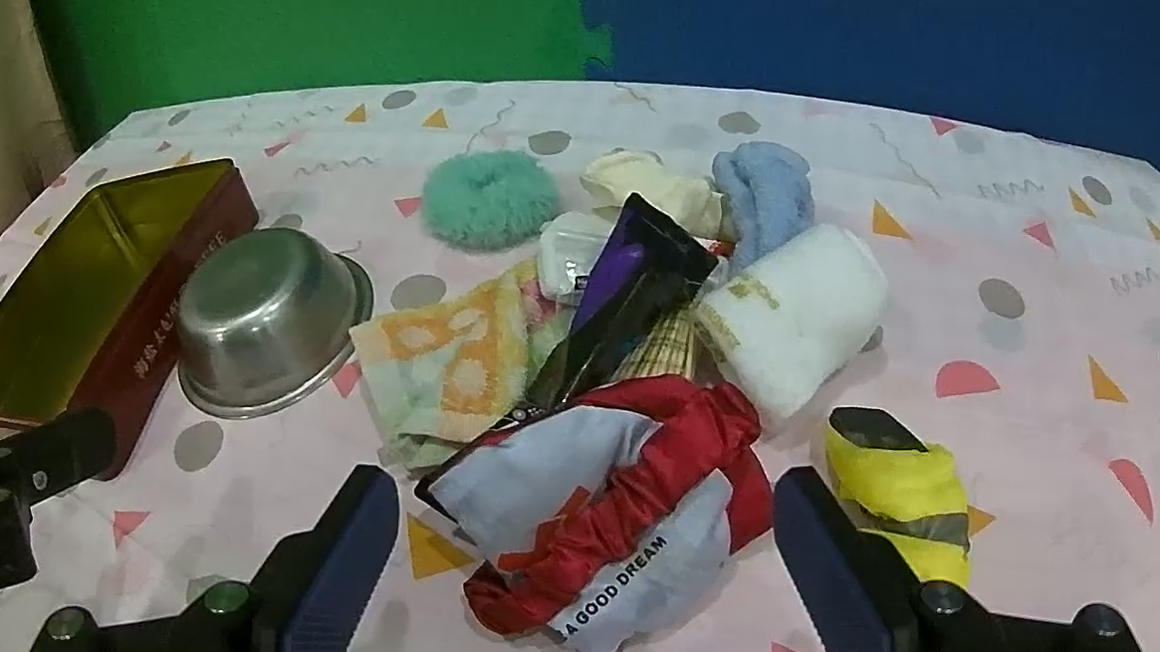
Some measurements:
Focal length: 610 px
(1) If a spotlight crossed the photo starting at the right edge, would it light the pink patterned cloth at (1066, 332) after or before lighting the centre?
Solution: before
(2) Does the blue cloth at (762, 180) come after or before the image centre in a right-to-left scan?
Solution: before
